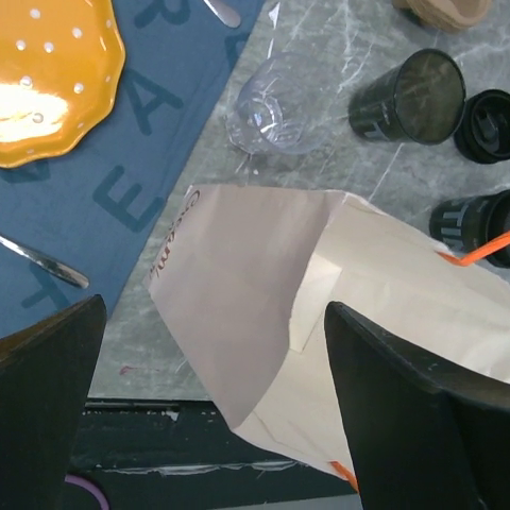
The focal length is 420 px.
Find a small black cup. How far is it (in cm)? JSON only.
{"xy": [492, 133], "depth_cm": 52.6}
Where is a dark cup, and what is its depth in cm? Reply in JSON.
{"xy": [414, 103], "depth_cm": 45.5}
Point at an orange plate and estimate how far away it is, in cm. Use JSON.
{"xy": [1, 82], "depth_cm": 34.3}
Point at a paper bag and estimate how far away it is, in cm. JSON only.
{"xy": [254, 260], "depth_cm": 22.3}
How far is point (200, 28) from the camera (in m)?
0.400
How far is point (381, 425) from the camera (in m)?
0.094
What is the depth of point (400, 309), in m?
0.182
